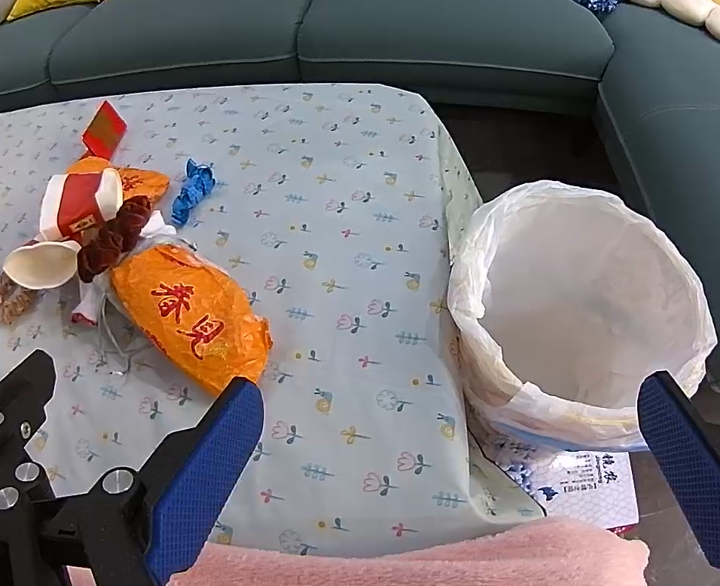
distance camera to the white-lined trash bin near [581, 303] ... 20.9 in
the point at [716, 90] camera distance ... 26.6 in
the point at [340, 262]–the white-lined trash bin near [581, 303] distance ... 12.0 in
